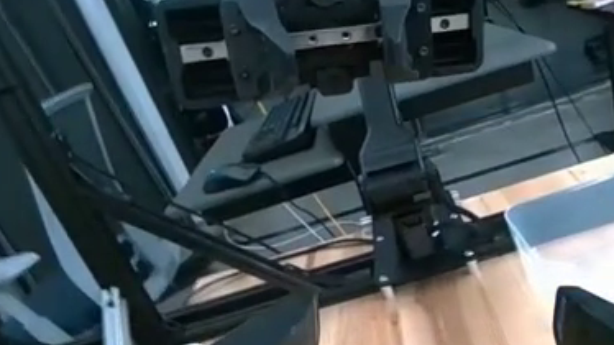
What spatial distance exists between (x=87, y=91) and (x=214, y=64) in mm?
1620

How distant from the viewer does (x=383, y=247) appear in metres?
0.672

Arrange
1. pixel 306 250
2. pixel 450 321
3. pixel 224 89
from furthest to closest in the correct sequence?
pixel 306 250 > pixel 450 321 > pixel 224 89

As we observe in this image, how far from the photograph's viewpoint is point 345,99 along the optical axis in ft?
3.501

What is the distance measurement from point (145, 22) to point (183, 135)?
2.555 feet

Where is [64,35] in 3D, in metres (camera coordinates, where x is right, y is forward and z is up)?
(-1.288, 3.176, 0.731)

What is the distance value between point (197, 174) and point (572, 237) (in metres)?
0.791

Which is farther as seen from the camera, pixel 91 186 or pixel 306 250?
pixel 306 250

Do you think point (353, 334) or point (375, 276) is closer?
point (353, 334)

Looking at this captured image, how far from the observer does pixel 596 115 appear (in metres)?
3.042

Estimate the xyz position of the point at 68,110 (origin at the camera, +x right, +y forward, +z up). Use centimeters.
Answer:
(-68.5, 169.2, 17.3)

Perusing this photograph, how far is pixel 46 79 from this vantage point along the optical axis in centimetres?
305.0

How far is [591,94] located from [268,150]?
3.045 metres

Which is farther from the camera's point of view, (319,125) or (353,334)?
(319,125)

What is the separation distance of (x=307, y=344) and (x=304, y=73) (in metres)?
0.233

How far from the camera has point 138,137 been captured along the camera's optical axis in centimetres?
341.3

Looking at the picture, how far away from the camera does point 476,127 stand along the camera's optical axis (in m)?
3.651

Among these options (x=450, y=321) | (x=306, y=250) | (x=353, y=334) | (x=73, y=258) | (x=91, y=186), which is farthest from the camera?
(x=73, y=258)

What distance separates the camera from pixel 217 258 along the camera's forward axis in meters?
0.647

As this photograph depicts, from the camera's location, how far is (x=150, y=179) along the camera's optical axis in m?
3.338

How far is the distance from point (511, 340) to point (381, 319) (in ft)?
0.513

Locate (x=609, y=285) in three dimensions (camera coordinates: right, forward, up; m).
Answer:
(0.281, 0.449, -0.104)

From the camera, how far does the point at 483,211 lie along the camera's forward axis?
2.362 ft
